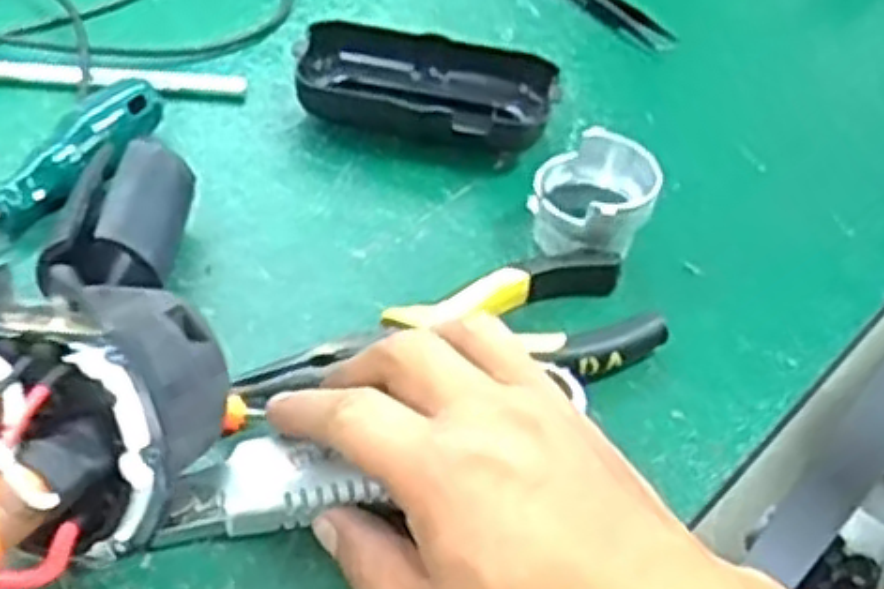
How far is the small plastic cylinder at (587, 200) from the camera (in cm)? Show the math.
Edges: (530, 194), (660, 194)
Physical size ≈ 5.0 cm
Apparent size = 660 - 530 = 130 px
Focal length ≈ 1100 px
Depth = focal length × physical size / apparent size = 1100 × 5.0 / 130 = 42.3 cm
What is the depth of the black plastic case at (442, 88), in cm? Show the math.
Edges: (296, 63), (550, 113)
Physical size ≈ 11.1 cm
Apparent size = √((550 - 296)² + (113 - 63)²) = 259 px
Depth = focal length × physical size / apparent size = 1100 × 11.1 / 259 = 47.1 cm
